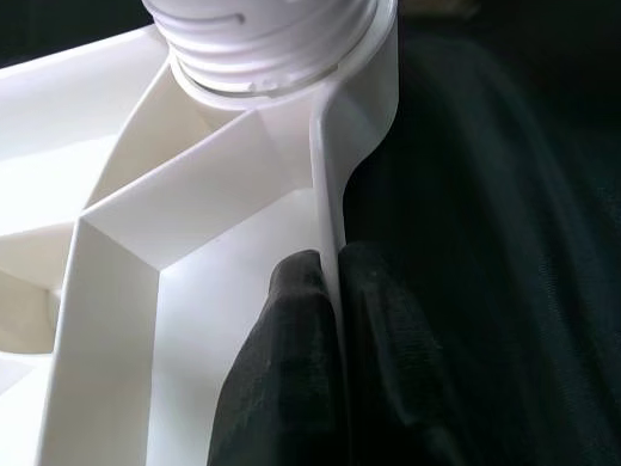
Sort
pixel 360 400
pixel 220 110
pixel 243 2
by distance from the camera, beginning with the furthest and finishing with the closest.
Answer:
pixel 220 110 > pixel 243 2 > pixel 360 400

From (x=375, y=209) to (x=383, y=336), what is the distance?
6.4 centimetres

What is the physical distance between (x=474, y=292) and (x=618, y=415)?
1.40 inches

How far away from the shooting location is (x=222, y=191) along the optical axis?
0.132 meters

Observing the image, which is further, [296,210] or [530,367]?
[296,210]

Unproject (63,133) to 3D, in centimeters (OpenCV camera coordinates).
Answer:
(-9.4, -3.8, 18.1)

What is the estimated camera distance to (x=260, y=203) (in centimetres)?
14.2

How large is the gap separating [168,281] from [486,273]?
0.088m

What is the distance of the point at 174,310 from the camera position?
13.8cm

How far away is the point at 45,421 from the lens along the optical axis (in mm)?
97

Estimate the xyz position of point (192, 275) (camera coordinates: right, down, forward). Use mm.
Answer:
(-34, 12, 141)

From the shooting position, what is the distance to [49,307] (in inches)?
5.90

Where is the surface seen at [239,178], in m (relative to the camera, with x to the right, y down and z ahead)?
(-0.019, -0.015, 0.131)

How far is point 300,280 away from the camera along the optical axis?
7.6 cm

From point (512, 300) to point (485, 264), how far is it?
0.033ft

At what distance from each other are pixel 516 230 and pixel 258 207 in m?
0.069

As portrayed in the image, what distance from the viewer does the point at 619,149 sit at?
0.390ft

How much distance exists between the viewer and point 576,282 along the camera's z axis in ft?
0.357

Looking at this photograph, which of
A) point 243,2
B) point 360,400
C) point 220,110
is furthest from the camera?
point 220,110

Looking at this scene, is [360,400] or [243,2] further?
[243,2]

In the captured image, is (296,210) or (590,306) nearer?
(590,306)

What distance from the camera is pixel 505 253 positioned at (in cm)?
11.5

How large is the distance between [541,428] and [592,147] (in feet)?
0.222
